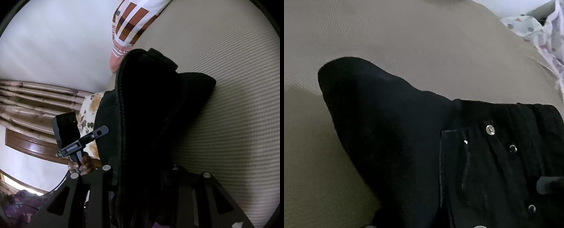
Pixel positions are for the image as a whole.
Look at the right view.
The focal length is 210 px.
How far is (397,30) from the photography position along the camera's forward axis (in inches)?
11.68

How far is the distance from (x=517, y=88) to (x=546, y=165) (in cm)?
26.6

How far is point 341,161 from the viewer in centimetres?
16.3

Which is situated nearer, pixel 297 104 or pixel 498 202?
pixel 498 202

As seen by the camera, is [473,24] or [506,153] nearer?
[506,153]

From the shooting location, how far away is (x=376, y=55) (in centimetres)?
24.7

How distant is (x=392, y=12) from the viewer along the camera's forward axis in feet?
1.052

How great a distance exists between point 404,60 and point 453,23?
0.212m

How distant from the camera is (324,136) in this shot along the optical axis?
0.166 m

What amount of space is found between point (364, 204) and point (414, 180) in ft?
0.253

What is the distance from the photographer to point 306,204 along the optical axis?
129 mm

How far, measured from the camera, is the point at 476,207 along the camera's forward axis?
0.437 feet

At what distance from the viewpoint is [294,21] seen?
0.697 feet

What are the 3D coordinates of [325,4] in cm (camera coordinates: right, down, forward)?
(-14.2, -16.5, 25.2)

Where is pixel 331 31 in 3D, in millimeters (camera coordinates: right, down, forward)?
(-116, -108, 233)

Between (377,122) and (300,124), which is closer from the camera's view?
(377,122)

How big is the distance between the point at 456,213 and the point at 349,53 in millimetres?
209
